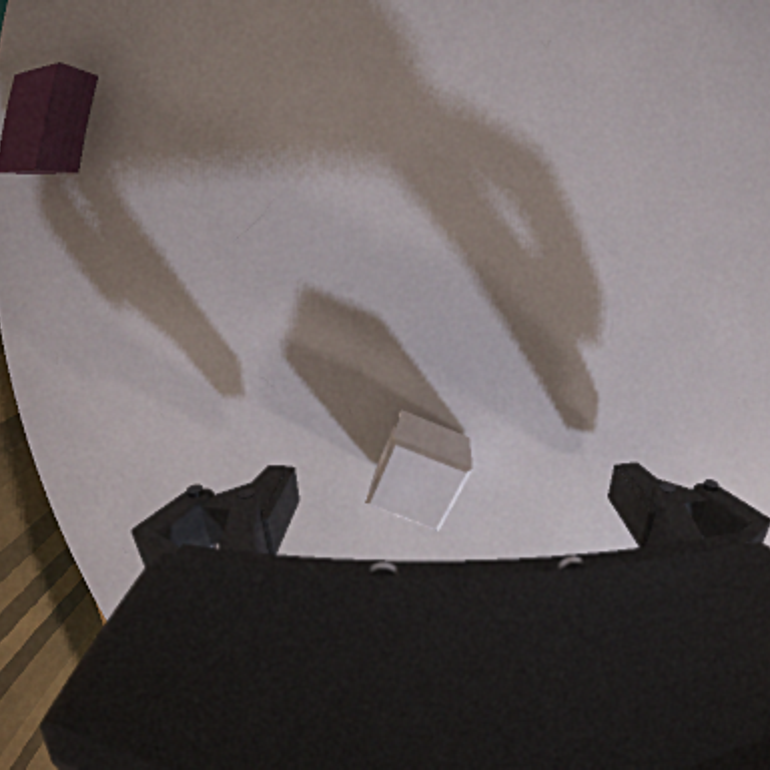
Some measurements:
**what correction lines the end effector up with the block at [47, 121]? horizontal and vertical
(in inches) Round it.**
5 inches to the left, 5 inches up

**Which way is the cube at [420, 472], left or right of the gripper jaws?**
Left

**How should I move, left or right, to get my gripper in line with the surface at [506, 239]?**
Right

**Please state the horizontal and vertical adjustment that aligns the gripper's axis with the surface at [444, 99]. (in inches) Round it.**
0 inches to the left, 4 inches up

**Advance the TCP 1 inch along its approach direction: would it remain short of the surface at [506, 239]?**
No

